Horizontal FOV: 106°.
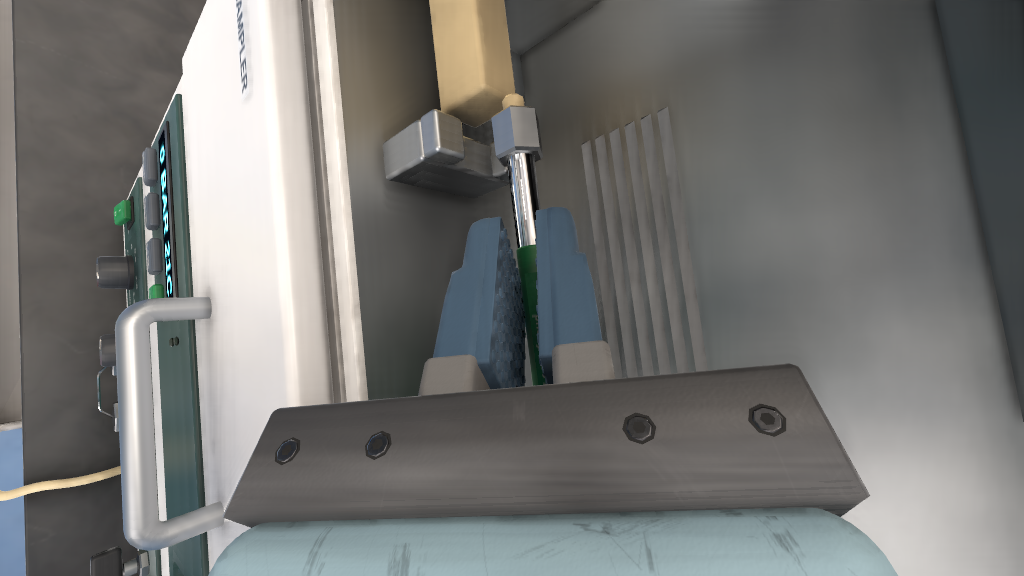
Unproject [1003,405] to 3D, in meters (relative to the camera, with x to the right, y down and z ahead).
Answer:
(0.153, 0.037, 0.122)

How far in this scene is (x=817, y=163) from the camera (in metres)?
0.150

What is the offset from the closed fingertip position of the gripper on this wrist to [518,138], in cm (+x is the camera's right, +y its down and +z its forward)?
(-0.4, -4.1, 0.2)

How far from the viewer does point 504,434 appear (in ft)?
0.208

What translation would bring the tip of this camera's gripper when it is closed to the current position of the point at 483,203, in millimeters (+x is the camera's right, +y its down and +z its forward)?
(-20, -33, 68)

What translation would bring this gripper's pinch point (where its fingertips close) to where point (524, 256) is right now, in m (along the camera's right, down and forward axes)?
(-0.002, -0.001, 0.003)

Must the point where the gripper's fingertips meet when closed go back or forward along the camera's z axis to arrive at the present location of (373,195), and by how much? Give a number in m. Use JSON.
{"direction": "forward", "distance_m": 0.020}

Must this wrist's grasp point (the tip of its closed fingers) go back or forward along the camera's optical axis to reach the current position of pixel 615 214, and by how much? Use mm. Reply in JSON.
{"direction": "forward", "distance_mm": 73}

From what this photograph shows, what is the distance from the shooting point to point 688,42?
0.180 metres

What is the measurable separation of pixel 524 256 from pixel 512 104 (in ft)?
0.179

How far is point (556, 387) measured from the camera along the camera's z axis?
0.220 feet

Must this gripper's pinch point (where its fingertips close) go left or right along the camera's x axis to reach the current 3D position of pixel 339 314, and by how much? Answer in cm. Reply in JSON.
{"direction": "left", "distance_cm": 7.0}

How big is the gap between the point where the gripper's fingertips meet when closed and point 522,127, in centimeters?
4.5

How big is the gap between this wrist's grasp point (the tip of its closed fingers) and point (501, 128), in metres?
0.047

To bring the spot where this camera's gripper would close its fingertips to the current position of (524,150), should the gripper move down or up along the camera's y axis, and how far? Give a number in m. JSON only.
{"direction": "up", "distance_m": 0.037}

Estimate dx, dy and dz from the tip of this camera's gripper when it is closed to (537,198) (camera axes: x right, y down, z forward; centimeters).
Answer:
(0.3, -2.1, 0.6)

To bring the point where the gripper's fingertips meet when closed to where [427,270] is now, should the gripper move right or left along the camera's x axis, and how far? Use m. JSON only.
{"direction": "left", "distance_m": 0.042}

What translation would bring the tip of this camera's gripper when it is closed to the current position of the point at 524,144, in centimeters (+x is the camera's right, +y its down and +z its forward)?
(-0.2, -3.9, 0.2)
